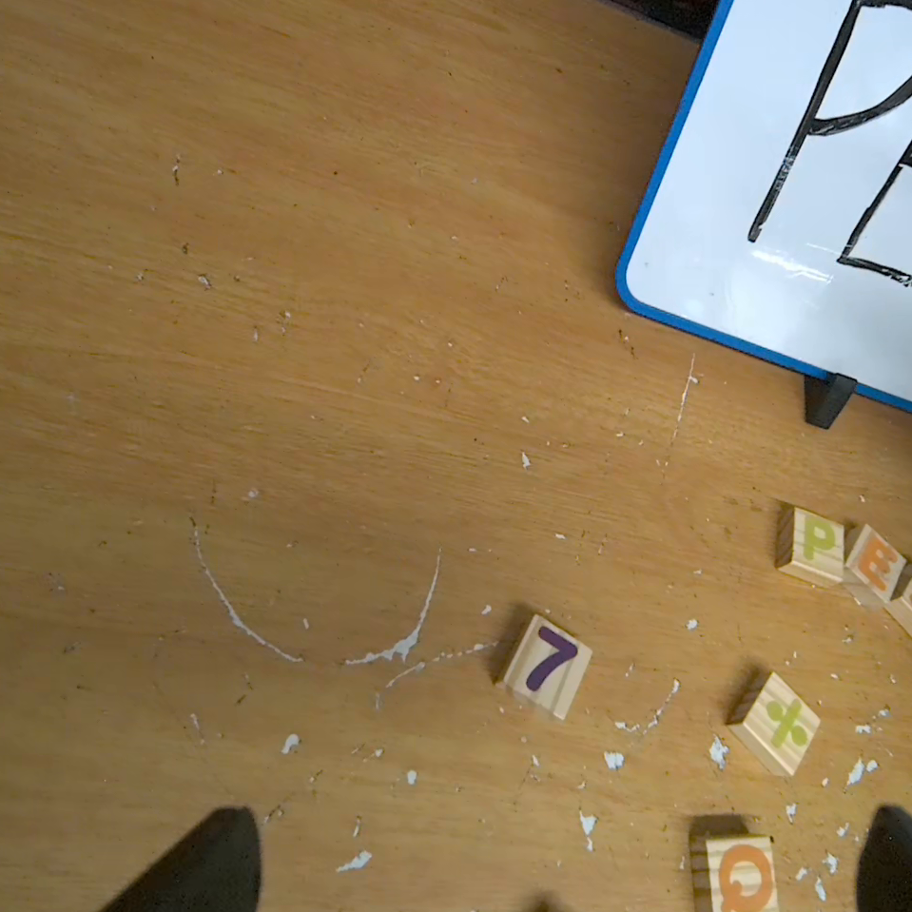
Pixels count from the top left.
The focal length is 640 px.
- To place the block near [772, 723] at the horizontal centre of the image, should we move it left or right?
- left
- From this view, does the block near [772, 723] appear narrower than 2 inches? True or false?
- true
